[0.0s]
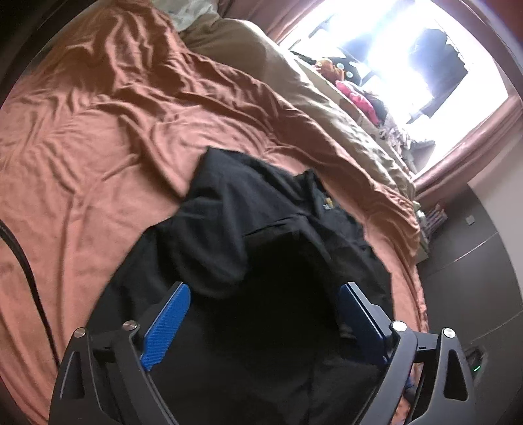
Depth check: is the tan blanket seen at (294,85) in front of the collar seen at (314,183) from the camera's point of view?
nope
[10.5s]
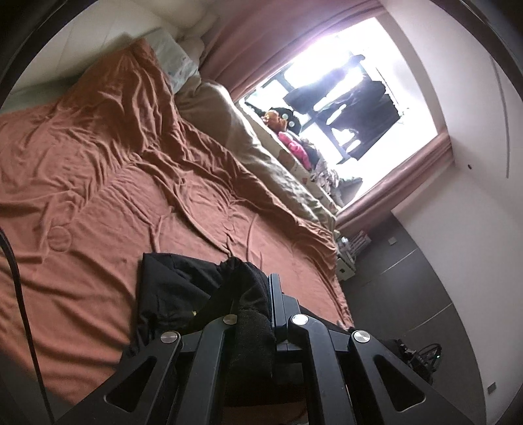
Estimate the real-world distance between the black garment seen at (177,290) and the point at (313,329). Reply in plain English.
In the real scene, the black garment seen at (177,290) and the point at (313,329) are separated by 35.1 centimetres, point to point.
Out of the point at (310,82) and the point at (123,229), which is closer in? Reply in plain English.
Of the point at (310,82) and the point at (123,229), the shallower in depth is the point at (123,229).
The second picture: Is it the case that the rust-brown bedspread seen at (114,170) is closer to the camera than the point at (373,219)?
yep
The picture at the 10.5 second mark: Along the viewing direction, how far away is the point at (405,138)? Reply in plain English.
Measured from the camera, the point at (405,138) is 190.4 centimetres away.
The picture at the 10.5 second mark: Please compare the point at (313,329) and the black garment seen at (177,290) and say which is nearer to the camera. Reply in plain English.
In the depth comparison of the point at (313,329) and the black garment seen at (177,290), the closer one is the point at (313,329).
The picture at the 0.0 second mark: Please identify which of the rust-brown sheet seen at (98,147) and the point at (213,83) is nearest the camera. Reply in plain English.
Out of the rust-brown sheet seen at (98,147) and the point at (213,83), closest to the camera is the rust-brown sheet seen at (98,147).
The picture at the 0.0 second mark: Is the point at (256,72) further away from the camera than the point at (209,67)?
yep
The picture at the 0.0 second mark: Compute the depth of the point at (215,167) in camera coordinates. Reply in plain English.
The point at (215,167) lies at roughly 30.0 centimetres from the camera.
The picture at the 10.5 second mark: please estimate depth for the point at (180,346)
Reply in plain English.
Looking through the camera, the point at (180,346) is about 6.6 centimetres away.
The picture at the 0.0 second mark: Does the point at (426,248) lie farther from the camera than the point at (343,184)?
yep
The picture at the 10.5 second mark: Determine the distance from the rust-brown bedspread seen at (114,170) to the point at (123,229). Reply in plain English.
Measured in 3D, the distance from the rust-brown bedspread seen at (114,170) to the point at (123,229) is 18.6 centimetres.
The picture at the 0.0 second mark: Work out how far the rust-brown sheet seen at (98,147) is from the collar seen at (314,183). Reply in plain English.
A straight line from the rust-brown sheet seen at (98,147) to the collar seen at (314,183) would be 42.7 centimetres long.
